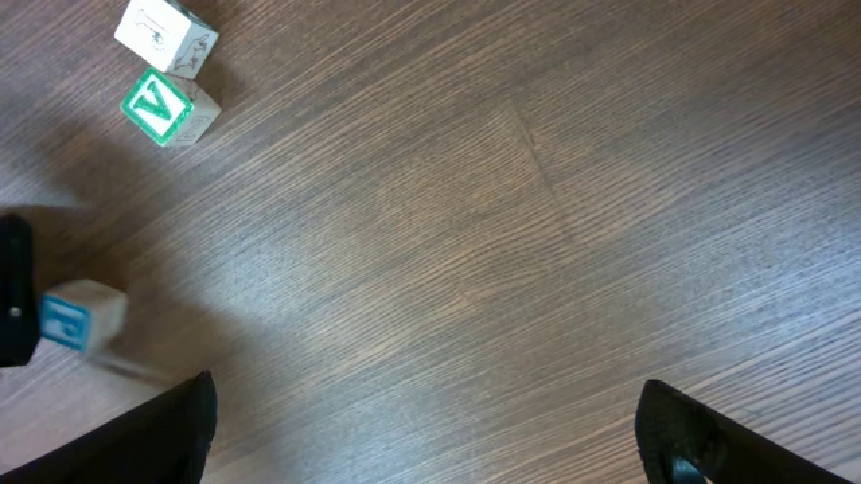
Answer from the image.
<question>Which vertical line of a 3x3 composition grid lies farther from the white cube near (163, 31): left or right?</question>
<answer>right</answer>
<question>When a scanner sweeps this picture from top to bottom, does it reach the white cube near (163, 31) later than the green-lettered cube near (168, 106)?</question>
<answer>no</answer>
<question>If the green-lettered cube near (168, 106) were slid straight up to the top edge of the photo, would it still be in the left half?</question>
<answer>yes</answer>
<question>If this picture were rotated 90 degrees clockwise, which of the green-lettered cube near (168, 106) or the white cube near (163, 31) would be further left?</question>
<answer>the green-lettered cube</answer>
